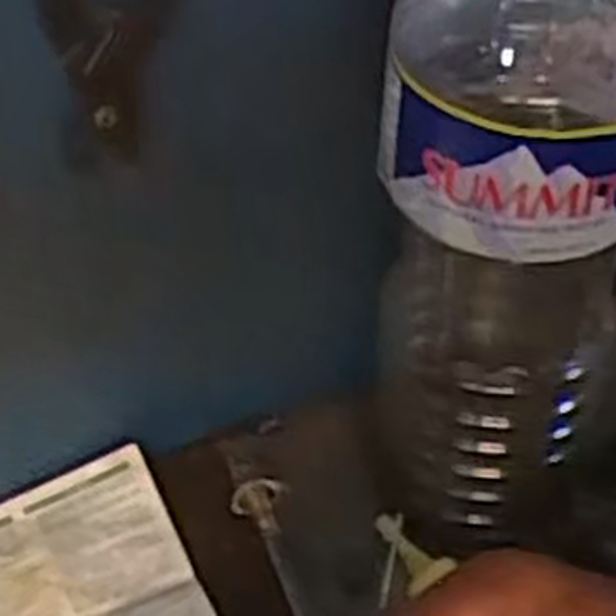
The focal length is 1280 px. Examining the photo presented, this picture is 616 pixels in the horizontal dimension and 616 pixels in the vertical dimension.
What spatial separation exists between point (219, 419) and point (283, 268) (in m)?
0.092

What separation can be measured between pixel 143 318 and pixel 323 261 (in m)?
0.088

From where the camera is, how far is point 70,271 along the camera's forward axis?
1.867ft

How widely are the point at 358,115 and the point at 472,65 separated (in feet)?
0.175

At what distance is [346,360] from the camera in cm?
64.2

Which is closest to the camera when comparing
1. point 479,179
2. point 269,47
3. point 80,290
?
point 479,179

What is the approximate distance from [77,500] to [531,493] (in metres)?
0.208

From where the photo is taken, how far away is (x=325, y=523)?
1.991 feet

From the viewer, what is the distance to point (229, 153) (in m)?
0.539

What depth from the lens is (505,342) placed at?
62.8 cm

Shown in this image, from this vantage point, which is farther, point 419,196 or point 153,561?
point 153,561

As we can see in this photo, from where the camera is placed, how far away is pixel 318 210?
1.884 ft

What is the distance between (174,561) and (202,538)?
18 millimetres

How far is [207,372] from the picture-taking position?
62.5 cm

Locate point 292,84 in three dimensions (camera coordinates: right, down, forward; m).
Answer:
(-0.006, -0.089, 0.514)

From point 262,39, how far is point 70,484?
231 mm

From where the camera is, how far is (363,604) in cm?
58.3

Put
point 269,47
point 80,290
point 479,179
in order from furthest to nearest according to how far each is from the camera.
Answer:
point 80,290
point 269,47
point 479,179

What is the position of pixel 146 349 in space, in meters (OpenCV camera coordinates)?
(-0.076, 0.020, 0.607)

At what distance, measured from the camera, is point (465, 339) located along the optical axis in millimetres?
631

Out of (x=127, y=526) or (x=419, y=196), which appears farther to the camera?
(x=127, y=526)

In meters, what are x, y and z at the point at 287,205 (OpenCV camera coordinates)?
(-0.009, -0.045, 0.569)

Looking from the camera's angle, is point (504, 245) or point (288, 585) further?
point (288, 585)
